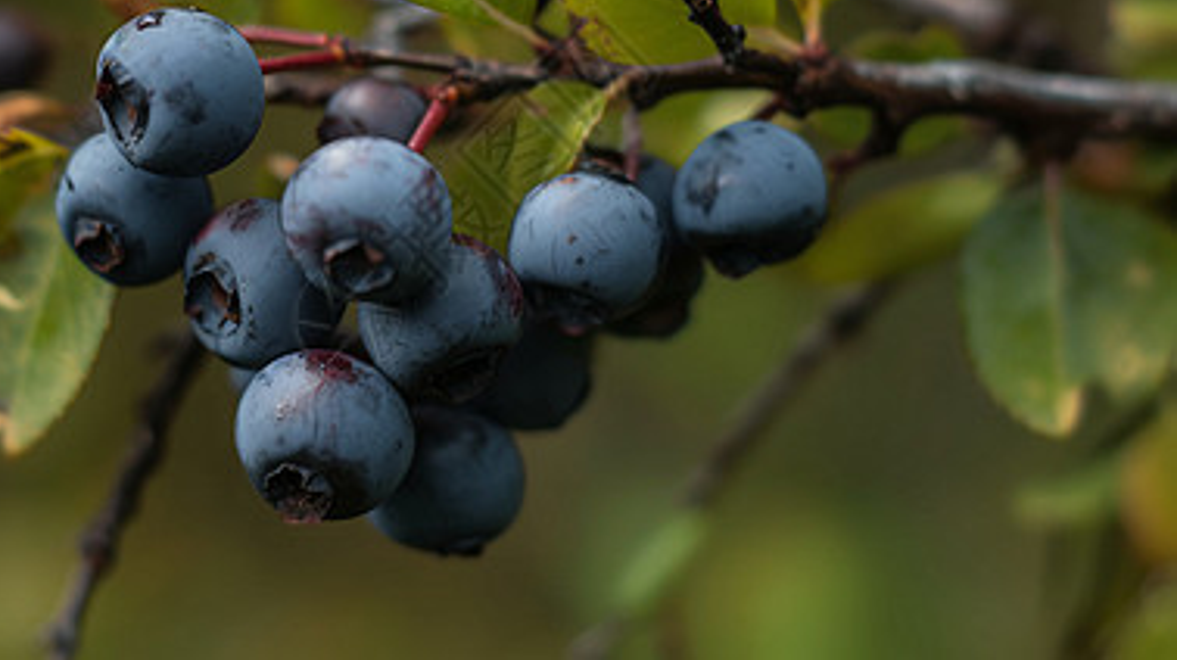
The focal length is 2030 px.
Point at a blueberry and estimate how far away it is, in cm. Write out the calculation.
Pixel: (322, 437)
Endpoints: (244, 393), (403, 477)
Apparent span = √((403 - 244)² + (477 - 393)²) = 180 px
True span ≈ 1.1 cm
Distance = focal length × true span / apparent span = 2030 × 1.1 / 180 = 12.4 cm
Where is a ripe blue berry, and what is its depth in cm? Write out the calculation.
Pixel: (677, 272)
Endpoints: (664, 163), (664, 337)
Apparent span = 337 - 163 = 174 px
True span ≈ 1.3 cm
Distance = focal length × true span / apparent span = 2030 × 1.3 / 174 = 15.2 cm
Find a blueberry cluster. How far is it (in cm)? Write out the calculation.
Pixel: (403, 278)
Endpoints: (60, 222), (795, 253)
Apparent span = √((795 - 60)² + (253 - 222)²) = 736 px
True span ≈ 4.7 cm
Distance = focal length × true span / apparent span = 2030 × 4.7 / 736 = 13.0 cm
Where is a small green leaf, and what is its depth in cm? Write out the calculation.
Pixel: (29, 337)
Endpoints: (4, 449), (51, 197)
Apparent span = √((51 - 4)² + (449 - 197)²) = 256 px
True span ≈ 2.0 cm
Distance = focal length × true span / apparent span = 2030 × 2.0 / 256 = 15.9 cm
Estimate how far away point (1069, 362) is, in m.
0.178
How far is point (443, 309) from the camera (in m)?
0.126
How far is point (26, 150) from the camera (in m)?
0.149
